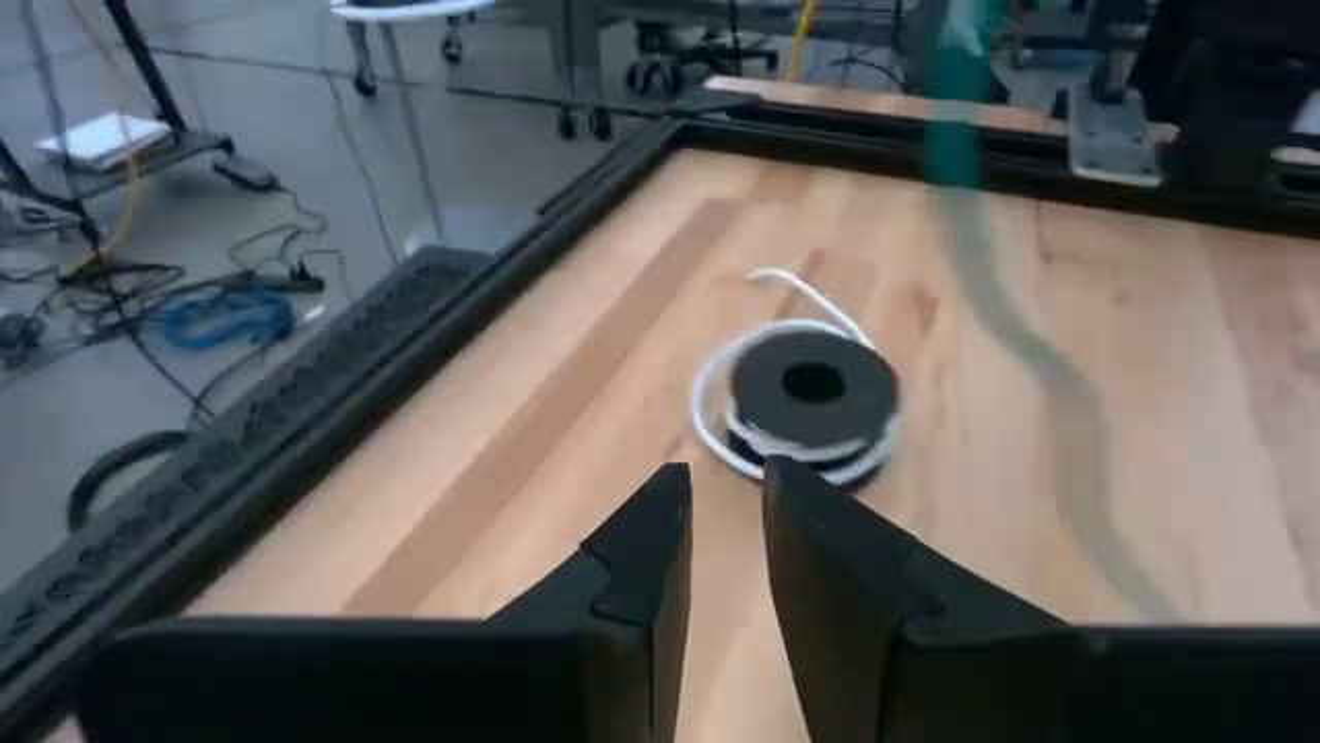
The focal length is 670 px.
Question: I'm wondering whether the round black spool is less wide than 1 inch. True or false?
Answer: false

